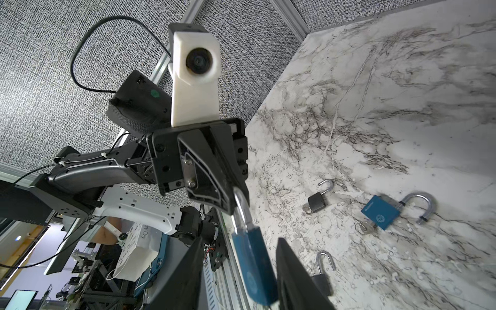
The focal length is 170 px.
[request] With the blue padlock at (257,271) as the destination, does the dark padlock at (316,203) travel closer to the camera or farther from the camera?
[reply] closer
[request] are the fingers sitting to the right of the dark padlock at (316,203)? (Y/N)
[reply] N
